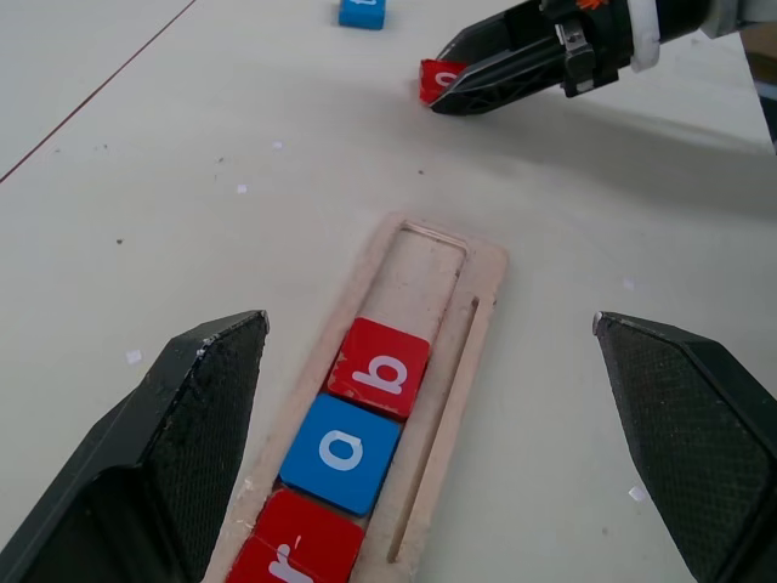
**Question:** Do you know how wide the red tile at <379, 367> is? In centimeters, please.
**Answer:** 3.1 cm

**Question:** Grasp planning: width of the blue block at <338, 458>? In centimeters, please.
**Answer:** 3.2 cm

